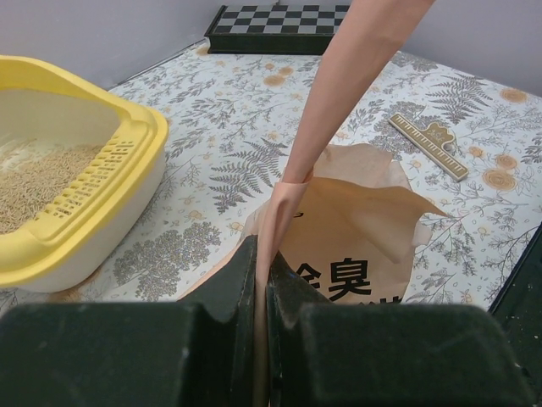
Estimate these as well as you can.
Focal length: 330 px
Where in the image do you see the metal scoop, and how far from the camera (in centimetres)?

Not in frame

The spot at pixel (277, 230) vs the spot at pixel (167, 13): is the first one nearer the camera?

Yes

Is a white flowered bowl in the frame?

No

